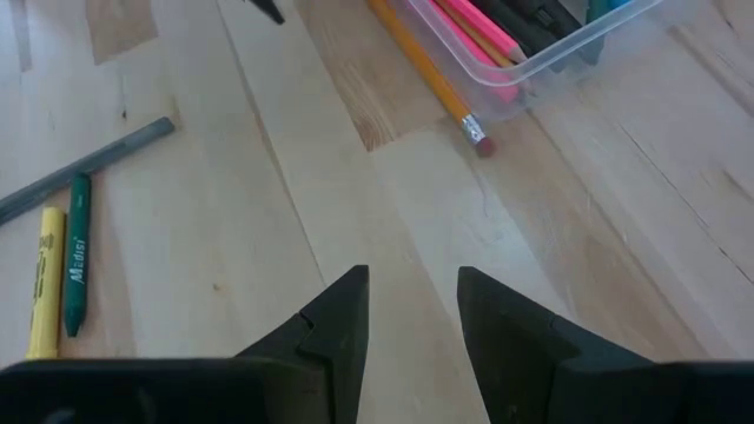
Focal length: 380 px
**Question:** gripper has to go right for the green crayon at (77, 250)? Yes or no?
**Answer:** no

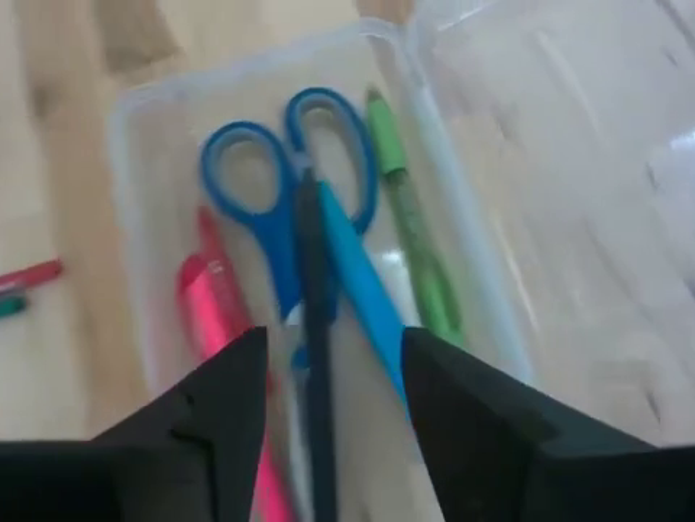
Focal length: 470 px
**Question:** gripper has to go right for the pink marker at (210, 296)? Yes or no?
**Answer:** no

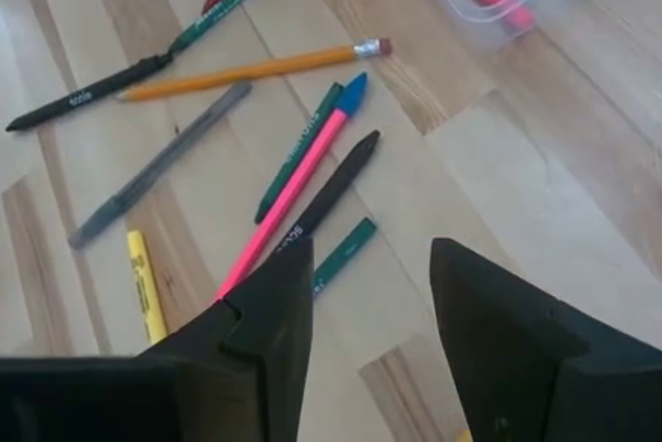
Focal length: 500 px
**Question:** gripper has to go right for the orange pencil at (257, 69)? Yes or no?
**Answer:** no

